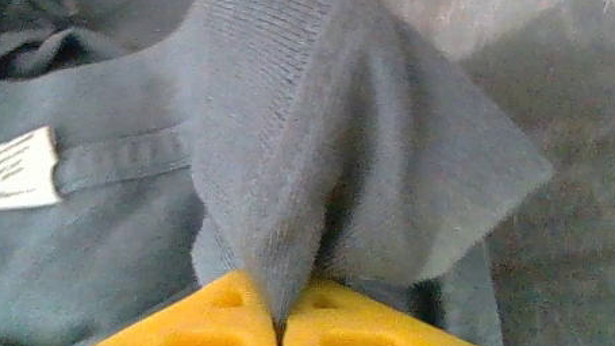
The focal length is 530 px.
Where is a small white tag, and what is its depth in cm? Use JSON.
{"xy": [16, 168], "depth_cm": 13.7}
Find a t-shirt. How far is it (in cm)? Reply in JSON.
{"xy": [279, 122], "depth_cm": 8.2}
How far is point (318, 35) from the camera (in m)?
0.081
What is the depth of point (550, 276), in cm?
16.2
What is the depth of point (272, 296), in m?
0.078
